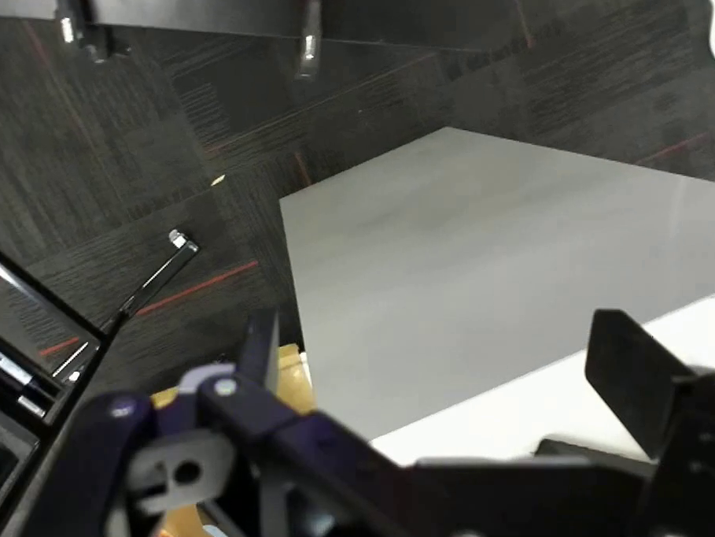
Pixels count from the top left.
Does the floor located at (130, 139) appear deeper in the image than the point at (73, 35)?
yes
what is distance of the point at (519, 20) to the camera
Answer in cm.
137.9 centimeters
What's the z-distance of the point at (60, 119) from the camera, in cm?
127.2 centimeters
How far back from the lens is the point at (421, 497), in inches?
3.1 inches
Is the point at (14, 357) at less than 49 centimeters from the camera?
no
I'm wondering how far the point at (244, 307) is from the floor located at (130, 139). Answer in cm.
48.9 centimeters
